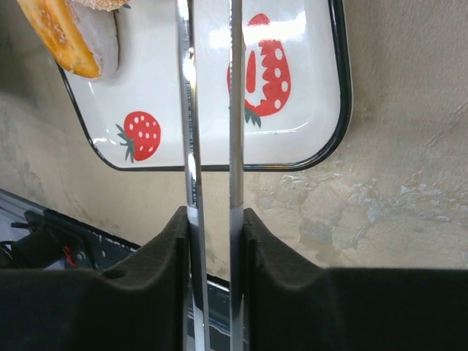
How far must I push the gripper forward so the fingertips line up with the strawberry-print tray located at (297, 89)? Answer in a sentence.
Only counting the approach direction, the strawberry-print tray located at (297, 89) is forward of the fingertip plane by 78mm.
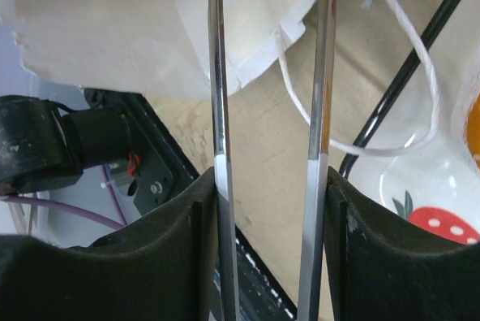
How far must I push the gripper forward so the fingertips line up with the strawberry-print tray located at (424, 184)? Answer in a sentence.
Only counting the approach direction, the strawberry-print tray located at (424, 184) is forward of the fingertip plane by 22mm.
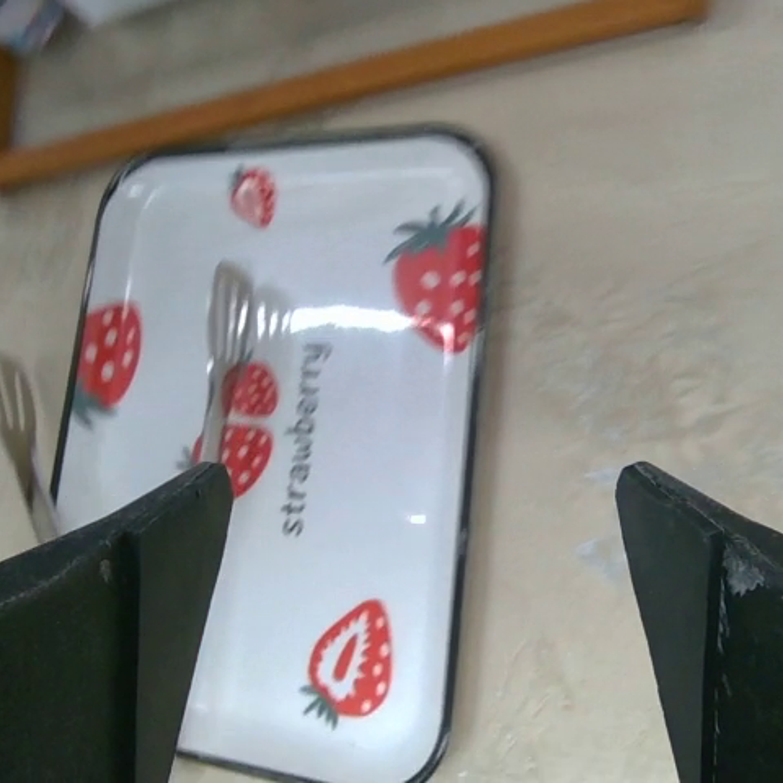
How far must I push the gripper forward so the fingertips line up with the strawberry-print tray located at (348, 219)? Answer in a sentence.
Only counting the approach direction, the strawberry-print tray located at (348, 219) is forward of the fingertip plane by 260mm.
